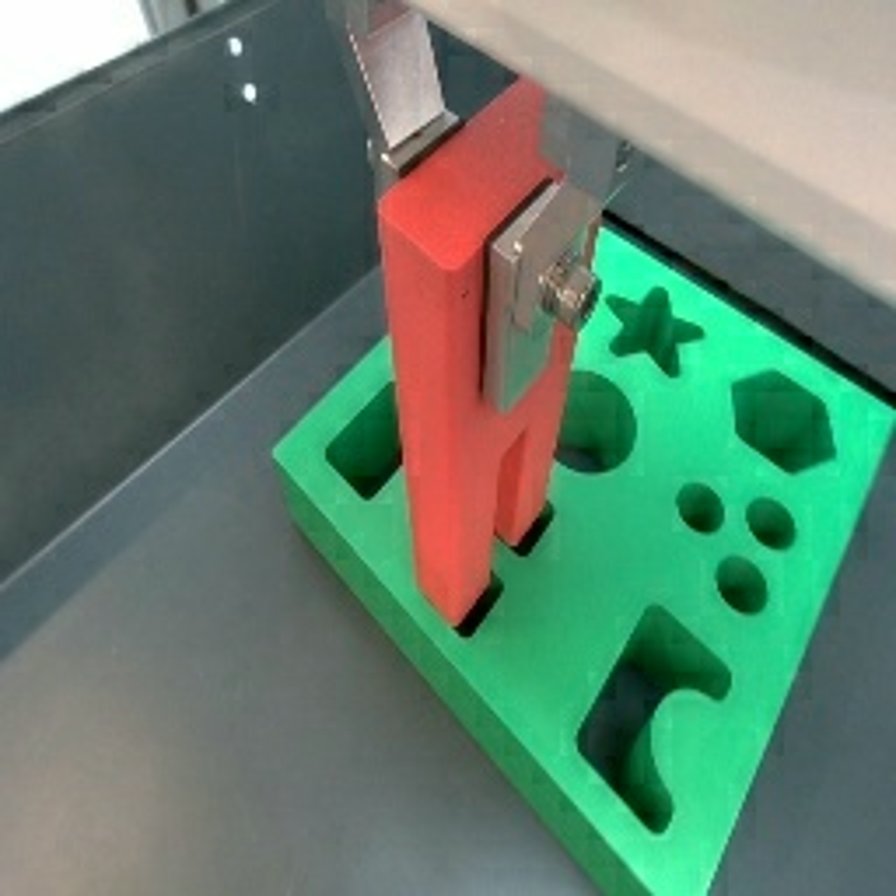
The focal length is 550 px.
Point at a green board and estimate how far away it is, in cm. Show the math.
Location: (631, 673)
Edges: (446, 698), (835, 372)
Span in pixels = sqrt((835 - 446)**2 + (698 - 372)**2) = 508 px
Physical span ~ 24.1 cm
Depth = focal length * physical span / span in pixels = 550 * 24.1 / 508 = 26.1 cm
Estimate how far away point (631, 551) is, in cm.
24.4
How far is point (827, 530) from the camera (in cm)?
24.6
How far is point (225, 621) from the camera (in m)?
0.285
